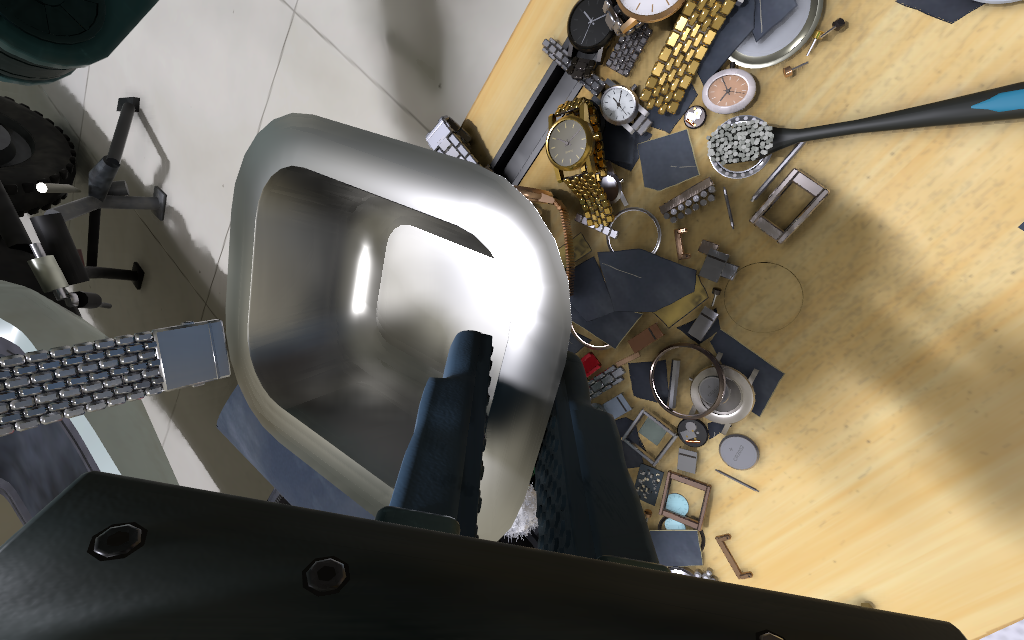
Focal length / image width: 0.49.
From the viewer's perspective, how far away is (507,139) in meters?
0.318

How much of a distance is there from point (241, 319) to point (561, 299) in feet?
0.410

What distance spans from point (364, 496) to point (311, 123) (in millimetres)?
111

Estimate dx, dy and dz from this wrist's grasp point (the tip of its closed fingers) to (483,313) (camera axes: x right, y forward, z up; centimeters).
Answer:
(-1.0, 2.6, 1.7)

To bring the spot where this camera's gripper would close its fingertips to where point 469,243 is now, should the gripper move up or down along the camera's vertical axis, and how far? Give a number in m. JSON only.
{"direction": "up", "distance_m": 0.040}

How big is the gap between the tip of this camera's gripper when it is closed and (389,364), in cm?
7.0

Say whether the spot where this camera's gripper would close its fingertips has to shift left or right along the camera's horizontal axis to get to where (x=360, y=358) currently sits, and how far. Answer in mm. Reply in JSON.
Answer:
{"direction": "left", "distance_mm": 60}

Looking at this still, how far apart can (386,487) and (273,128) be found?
0.367 ft

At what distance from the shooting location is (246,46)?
0.862 metres

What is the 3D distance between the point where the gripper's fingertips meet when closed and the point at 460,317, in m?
0.040

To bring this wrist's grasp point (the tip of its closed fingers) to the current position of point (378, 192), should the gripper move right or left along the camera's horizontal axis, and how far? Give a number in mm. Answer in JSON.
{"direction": "left", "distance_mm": 35}

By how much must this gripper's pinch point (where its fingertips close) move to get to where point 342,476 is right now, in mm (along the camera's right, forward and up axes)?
(-54, 13, -35)

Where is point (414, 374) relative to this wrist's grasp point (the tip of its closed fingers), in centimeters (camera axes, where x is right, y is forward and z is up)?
(-3.7, 4.6, -0.6)

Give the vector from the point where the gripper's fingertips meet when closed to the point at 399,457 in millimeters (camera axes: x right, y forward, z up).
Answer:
(-36, 12, -29)

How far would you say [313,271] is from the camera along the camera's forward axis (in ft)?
0.624

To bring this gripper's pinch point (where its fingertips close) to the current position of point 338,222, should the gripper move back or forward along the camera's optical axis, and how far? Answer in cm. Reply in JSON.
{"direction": "forward", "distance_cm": 3.7}

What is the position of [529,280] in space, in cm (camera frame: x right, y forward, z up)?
(0.4, 11.6, 0.9)

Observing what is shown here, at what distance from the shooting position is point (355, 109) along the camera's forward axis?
0.755m

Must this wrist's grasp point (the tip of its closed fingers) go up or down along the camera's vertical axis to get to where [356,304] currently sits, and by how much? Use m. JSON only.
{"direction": "up", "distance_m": 0.021}

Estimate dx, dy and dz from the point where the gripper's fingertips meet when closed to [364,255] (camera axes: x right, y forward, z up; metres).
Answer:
(-0.057, 0.048, 0.039)
